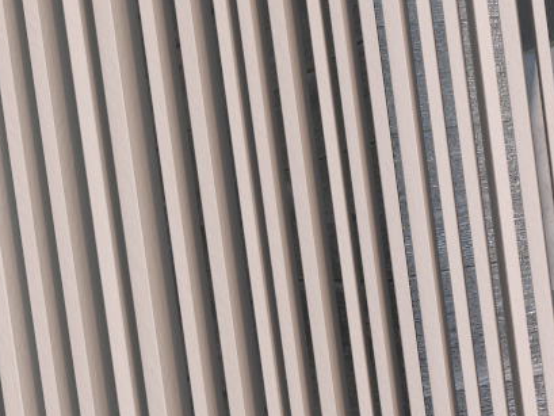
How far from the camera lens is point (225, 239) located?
3.46 ft

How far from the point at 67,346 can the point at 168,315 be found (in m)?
0.09

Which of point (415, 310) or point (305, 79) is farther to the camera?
point (415, 310)

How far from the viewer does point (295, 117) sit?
1066 millimetres

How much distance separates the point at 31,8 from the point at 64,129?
0.10m

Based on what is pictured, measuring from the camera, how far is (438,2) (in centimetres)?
166

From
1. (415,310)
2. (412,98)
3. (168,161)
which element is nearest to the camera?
(168,161)

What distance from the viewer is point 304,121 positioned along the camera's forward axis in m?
1.09

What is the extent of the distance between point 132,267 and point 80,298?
0.05m

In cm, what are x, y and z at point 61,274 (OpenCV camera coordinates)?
(-18, 6, 101)

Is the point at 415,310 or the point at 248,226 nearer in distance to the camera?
the point at 248,226

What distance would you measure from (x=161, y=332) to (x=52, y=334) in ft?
0.30

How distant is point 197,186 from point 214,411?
6.13 ft

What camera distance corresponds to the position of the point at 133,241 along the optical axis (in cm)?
103

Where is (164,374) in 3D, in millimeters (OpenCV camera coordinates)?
(-95, 142, 1029)

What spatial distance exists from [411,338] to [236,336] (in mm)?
162

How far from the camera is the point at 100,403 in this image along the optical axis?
3.36ft

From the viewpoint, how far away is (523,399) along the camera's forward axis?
1111 mm

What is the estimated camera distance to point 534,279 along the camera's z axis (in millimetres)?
1124

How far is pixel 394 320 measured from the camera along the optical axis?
1707 mm

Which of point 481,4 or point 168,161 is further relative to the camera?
point 481,4

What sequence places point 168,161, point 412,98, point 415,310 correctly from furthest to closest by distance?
point 415,310
point 412,98
point 168,161

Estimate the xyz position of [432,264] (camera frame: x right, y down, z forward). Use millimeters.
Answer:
(143, 52, 1096)
